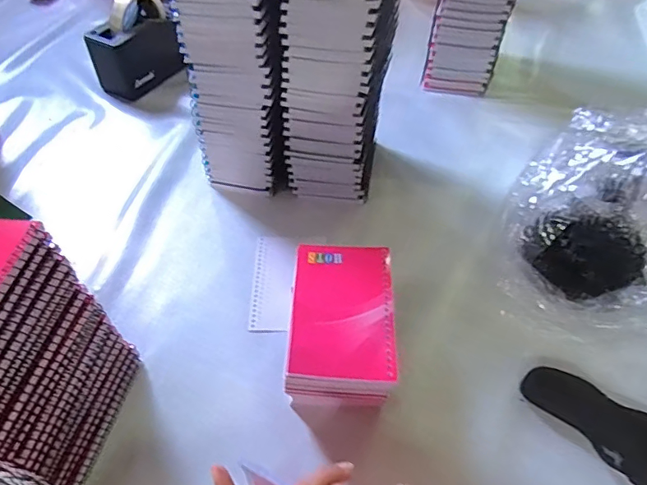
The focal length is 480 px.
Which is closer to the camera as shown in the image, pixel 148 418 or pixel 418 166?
pixel 148 418

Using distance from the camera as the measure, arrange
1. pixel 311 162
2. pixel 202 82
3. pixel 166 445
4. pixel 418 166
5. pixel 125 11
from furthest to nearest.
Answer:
pixel 125 11 > pixel 418 166 > pixel 311 162 > pixel 202 82 > pixel 166 445

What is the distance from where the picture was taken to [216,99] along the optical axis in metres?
0.523

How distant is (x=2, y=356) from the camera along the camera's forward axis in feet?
0.880

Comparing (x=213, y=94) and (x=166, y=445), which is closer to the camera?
(x=166, y=445)

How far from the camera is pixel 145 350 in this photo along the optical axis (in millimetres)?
449

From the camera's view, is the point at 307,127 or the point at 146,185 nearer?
the point at 307,127

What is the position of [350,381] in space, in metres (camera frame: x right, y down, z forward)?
(0.018, 0.102, 0.347)

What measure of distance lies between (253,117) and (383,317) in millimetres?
274

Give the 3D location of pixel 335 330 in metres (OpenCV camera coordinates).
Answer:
(0.007, 0.070, 0.376)

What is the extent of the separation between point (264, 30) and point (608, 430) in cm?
45.2

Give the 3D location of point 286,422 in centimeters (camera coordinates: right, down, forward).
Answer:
(-3.4, 15.7, 40.8)

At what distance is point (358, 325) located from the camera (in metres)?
0.379

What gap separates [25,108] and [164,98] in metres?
0.207

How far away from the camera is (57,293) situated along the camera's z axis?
0.318 metres

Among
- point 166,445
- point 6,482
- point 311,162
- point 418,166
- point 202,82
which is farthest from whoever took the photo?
point 418,166

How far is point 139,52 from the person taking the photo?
70.4cm

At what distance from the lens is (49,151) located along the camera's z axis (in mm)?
655

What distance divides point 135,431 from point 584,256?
0.459 metres

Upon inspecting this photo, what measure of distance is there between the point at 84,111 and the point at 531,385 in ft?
2.253

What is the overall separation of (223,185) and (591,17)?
2.317ft

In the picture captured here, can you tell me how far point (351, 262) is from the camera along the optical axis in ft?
1.394

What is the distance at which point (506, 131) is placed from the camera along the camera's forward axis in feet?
2.183
